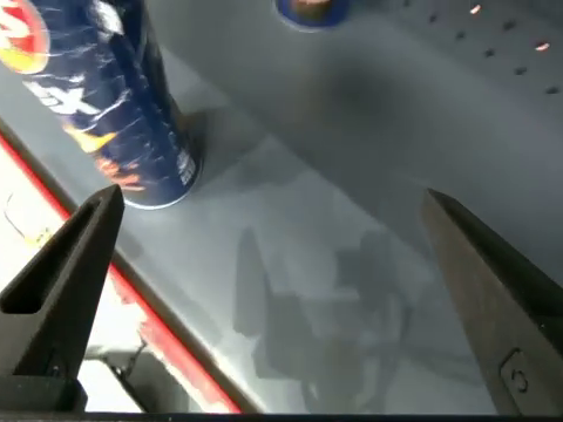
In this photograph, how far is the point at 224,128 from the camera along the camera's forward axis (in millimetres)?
298

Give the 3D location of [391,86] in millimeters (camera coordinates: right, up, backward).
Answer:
(86, 100, -314)

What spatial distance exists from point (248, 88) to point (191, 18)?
0.093 m

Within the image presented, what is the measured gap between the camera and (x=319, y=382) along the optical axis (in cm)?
23.4

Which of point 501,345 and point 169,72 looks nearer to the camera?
point 501,345

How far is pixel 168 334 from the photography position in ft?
0.784

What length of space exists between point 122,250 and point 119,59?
0.510ft

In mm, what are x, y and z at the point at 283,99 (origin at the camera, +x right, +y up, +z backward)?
(0, 90, -309)

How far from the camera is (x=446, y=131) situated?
0.300 meters

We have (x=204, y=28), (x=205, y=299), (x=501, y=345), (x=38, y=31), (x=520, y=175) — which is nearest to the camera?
(x=501, y=345)

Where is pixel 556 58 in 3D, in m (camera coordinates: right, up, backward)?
(0.192, 0.108, -0.286)

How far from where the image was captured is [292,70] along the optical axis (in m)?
0.319

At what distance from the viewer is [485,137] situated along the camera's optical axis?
0.298 metres

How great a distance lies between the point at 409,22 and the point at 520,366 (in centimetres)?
32.3

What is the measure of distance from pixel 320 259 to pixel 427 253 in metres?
0.071

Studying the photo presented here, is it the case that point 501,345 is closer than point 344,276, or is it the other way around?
point 501,345

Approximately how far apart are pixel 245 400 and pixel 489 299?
18.1cm

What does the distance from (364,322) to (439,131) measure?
0.155 metres

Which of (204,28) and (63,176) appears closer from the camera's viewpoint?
(63,176)

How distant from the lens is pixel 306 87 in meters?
0.314

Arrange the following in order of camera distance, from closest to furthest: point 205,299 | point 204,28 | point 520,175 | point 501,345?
point 501,345 → point 205,299 → point 520,175 → point 204,28

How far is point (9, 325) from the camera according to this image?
6.8cm

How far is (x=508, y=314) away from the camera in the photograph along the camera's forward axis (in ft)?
0.279
